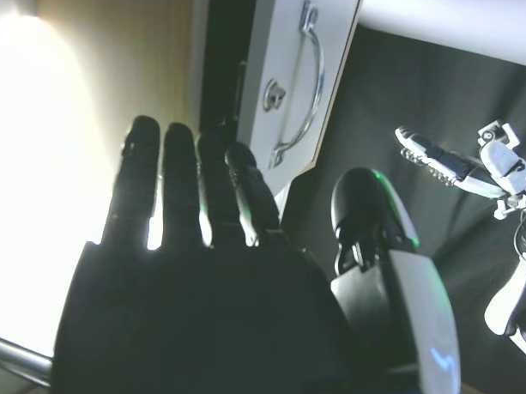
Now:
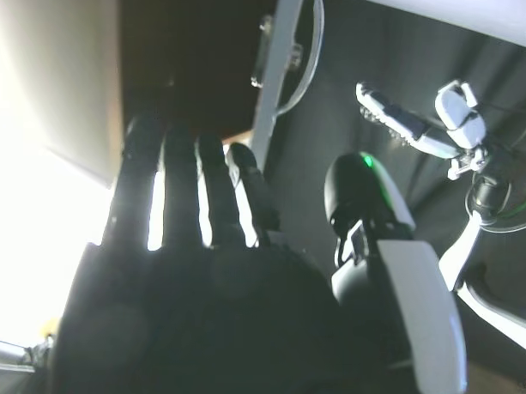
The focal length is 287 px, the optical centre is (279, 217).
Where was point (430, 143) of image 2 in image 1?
[475, 183]
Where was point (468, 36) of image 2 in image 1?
[511, 72]
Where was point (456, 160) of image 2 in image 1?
[502, 200]
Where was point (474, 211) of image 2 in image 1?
[525, 252]
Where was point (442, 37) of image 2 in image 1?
[483, 74]
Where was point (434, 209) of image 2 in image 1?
[478, 245]
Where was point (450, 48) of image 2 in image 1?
[492, 84]
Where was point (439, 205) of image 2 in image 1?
[484, 241]
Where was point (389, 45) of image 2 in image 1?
[429, 82]
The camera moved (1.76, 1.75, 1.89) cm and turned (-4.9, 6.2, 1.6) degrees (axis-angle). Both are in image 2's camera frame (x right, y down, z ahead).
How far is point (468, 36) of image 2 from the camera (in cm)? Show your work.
Same point in image 1: (511, 72)
Lens distortion: too large to triangulate
Estimated depth ≈ 70.9 cm
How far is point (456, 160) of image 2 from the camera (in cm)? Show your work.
Same point in image 1: (502, 200)
Lens distortion: too large to triangulate
Estimated depth ≈ 45.5 cm
